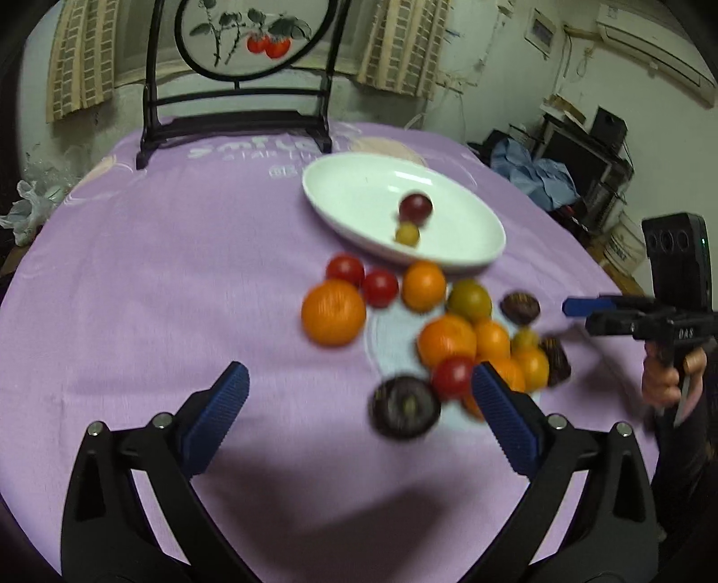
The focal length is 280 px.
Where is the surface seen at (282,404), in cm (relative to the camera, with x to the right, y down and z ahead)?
(-4.5, 7.0, 14.7)

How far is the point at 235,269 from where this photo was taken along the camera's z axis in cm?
21.3

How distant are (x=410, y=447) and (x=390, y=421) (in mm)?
26

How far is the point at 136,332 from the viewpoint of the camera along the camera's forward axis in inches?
5.79

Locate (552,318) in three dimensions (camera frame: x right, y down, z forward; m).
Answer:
(0.216, 0.038, 0.253)

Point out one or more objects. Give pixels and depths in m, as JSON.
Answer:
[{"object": "round white ceramic plate", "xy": [466, 233], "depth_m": 0.332}, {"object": "dark purple mangosteen", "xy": [404, 406], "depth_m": 0.143}, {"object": "small yellow-green fruit", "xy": [407, 233], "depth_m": 0.256}, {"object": "dark red round plum", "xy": [416, 206], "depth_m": 0.280}, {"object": "purple tablecloth", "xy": [157, 292], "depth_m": 0.175}]

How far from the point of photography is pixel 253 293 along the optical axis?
0.20m

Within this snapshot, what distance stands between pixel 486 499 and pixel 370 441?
87mm

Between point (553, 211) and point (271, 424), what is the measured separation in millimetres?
1159

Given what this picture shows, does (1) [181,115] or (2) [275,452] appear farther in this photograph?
(1) [181,115]

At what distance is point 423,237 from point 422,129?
1132mm

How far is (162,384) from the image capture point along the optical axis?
5.17 inches

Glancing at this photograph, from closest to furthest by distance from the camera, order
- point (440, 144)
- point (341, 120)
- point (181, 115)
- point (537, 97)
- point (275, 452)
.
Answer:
point (275, 452) → point (440, 144) → point (181, 115) → point (341, 120) → point (537, 97)

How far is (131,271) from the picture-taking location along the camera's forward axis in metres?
0.18

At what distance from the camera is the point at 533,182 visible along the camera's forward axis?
0.94 m

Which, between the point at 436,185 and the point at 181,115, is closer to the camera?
the point at 436,185

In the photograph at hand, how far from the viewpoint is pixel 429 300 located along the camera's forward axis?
0.21 m

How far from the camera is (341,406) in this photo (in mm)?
154
